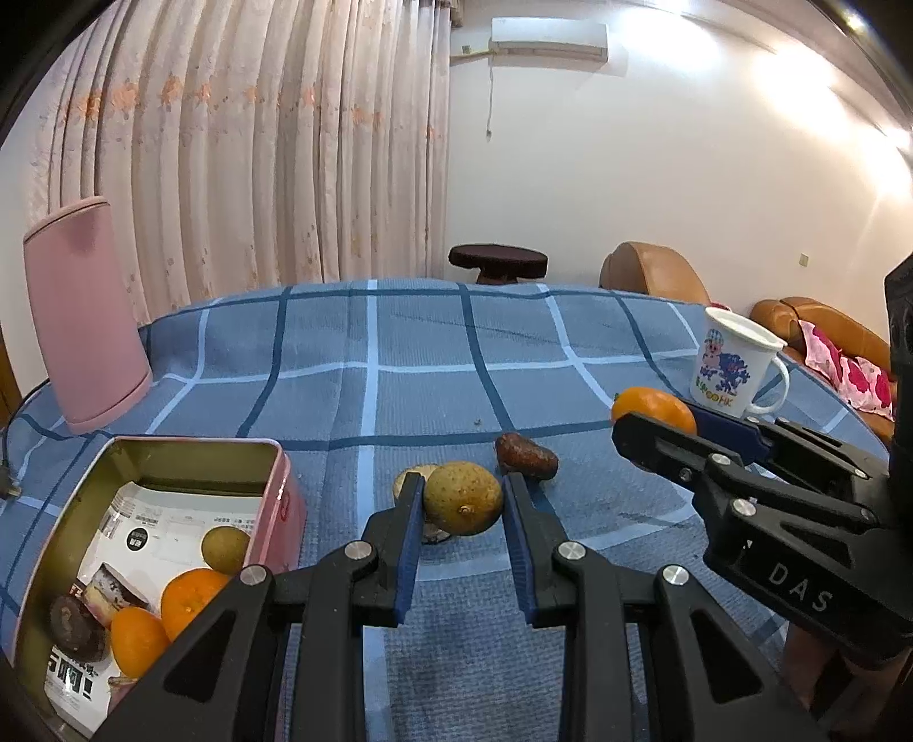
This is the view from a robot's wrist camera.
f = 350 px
**Question:** The small round greenish-brown fruit @ column 464, row 498 width? (in millimeters)
**Answer:** Around 25 mm

**Question:** Where along the depth axis is the small round greenish-brown fruit @ column 464, row 498, counting from the camera? (in millimeters)
**Answer:** Around 103 mm

